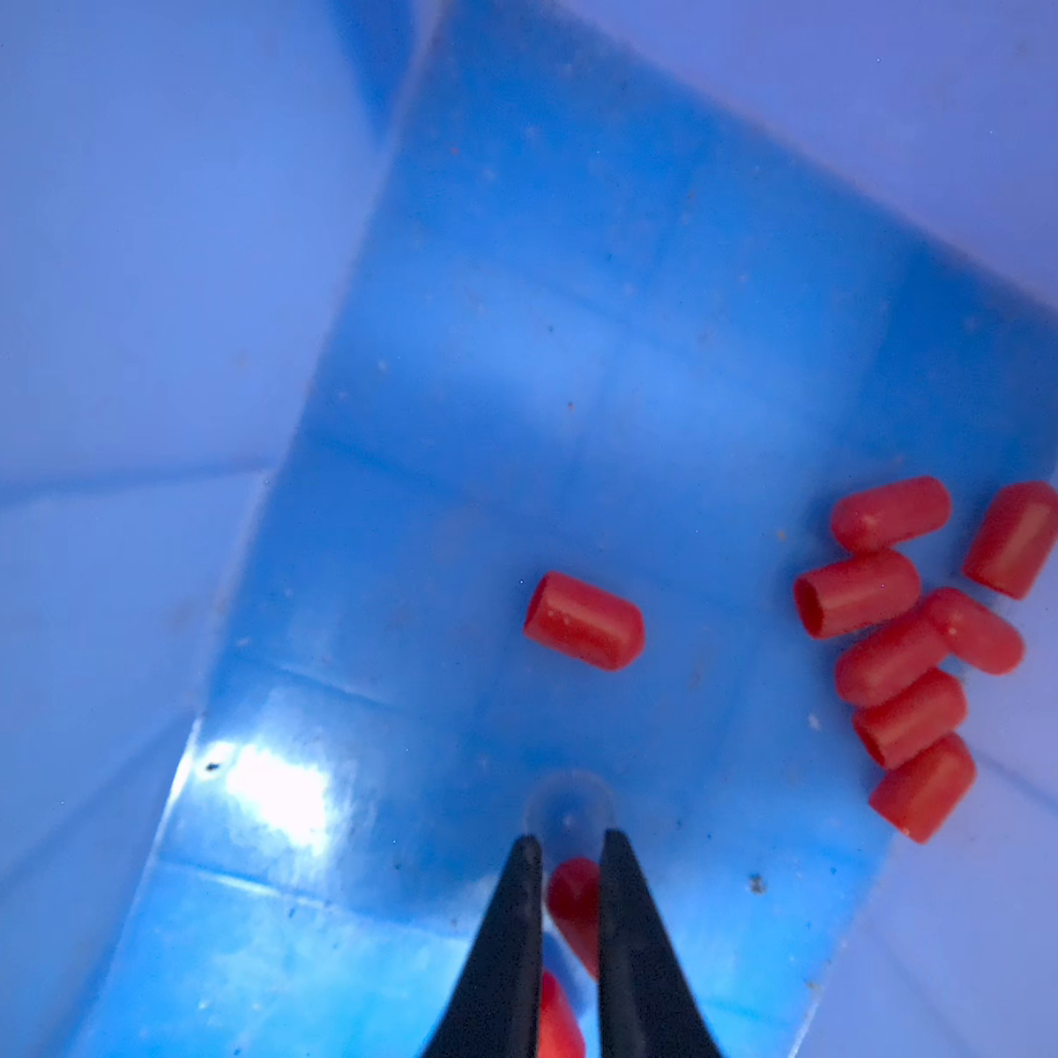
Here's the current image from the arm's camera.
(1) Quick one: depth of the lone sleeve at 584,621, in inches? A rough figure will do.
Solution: 4 inches
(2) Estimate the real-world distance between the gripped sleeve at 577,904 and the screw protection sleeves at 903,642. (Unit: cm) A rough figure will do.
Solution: 7 centimetres
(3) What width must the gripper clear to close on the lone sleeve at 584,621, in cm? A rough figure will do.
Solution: 1 centimetre
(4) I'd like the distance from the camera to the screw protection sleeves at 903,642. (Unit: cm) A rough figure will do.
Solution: 10 centimetres
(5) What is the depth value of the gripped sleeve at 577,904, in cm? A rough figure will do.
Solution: 10 centimetres
